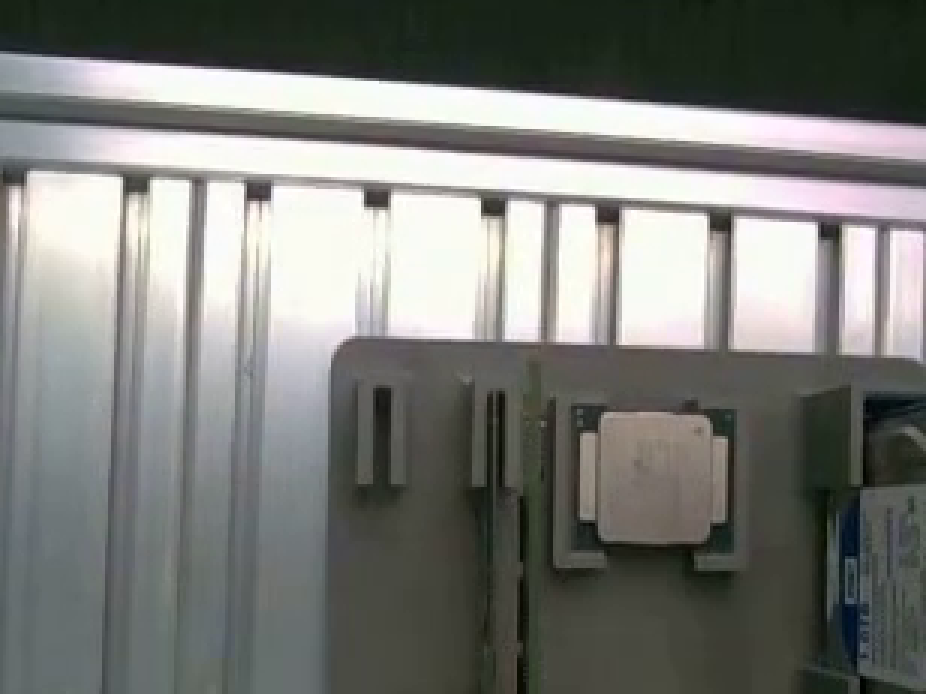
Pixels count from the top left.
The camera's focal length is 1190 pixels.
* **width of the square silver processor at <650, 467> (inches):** 2
